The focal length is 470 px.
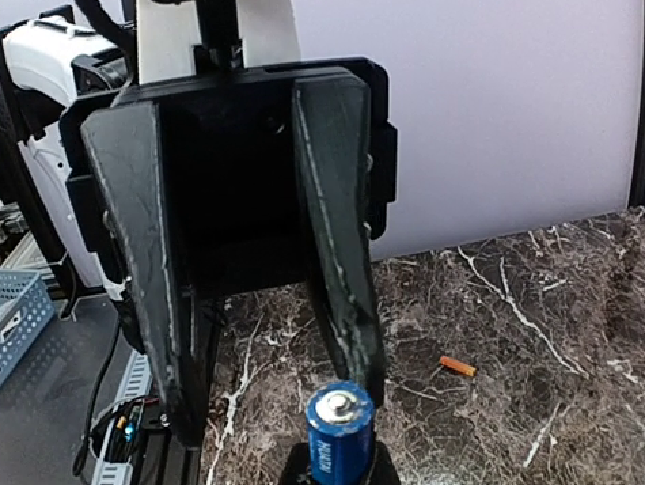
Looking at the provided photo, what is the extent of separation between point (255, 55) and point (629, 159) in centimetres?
77.9

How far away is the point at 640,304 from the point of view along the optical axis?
0.495 meters

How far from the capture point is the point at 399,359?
20.58 inches

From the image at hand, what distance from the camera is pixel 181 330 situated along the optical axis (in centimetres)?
7.7

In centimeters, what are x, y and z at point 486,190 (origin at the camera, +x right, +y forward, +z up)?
(25.5, 68.8, 7.9)

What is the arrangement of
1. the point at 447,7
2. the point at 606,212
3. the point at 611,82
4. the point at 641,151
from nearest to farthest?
the point at 447,7 < the point at 611,82 < the point at 641,151 < the point at 606,212

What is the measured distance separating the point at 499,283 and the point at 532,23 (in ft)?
1.208

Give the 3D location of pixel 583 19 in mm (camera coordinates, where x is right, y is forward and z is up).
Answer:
(382, 554, 325)

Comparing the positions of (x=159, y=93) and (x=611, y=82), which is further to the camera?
(x=611, y=82)

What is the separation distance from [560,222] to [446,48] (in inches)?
14.49

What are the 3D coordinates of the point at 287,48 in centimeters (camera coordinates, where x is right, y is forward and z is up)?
(-1.1, 13.6, 6.0)

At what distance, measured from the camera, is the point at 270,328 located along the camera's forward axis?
608 millimetres

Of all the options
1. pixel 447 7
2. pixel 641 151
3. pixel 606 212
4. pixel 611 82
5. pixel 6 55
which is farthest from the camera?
pixel 606 212

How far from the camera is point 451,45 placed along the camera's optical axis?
57.3cm

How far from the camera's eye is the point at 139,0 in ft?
0.384

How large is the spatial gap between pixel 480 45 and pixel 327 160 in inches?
22.76

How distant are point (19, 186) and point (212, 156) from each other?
0.668 meters

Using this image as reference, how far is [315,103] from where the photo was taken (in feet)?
0.360

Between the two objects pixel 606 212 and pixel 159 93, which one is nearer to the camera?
pixel 159 93

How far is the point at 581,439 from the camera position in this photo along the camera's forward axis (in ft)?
1.244

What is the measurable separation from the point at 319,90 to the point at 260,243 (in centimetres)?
5.2

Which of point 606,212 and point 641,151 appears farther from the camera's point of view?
point 606,212

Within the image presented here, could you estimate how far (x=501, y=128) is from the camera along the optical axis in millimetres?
639
